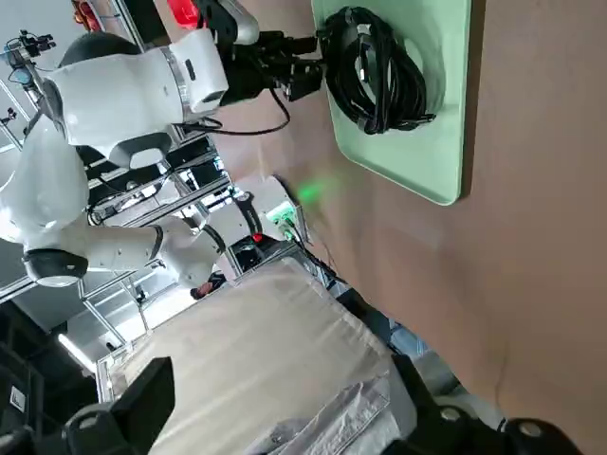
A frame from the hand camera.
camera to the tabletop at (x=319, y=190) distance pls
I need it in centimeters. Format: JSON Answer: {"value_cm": 89}
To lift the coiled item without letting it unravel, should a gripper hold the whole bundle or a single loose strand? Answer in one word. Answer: Bundle
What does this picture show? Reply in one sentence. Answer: A white robot arm reaches toward a bundle of black cable on a light green tray, which rests on a brown surface in a lab-like workspace.
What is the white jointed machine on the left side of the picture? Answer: A robot arm
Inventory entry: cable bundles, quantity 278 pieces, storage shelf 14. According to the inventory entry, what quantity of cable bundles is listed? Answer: 278 pieces
